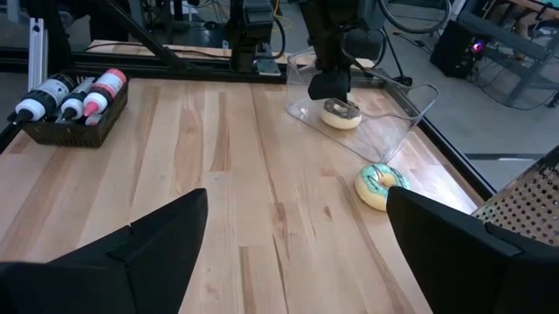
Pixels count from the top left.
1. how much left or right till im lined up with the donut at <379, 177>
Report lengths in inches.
Right 5.6 inches
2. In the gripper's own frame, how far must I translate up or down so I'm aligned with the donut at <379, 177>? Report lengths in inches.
Down 5.0 inches
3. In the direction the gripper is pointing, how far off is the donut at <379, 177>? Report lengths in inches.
About 11.7 inches
